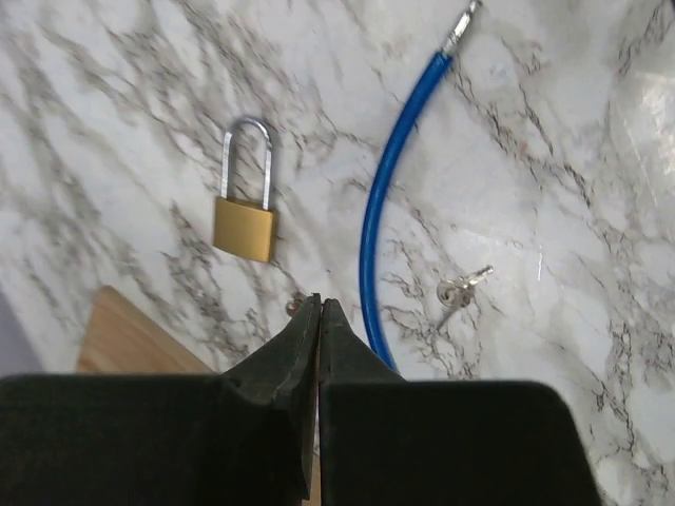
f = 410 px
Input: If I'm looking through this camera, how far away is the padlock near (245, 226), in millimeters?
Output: 341
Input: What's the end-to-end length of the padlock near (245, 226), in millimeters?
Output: 114
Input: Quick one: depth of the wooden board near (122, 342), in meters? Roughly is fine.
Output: 0.45
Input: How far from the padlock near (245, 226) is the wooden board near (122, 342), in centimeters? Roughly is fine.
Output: 23
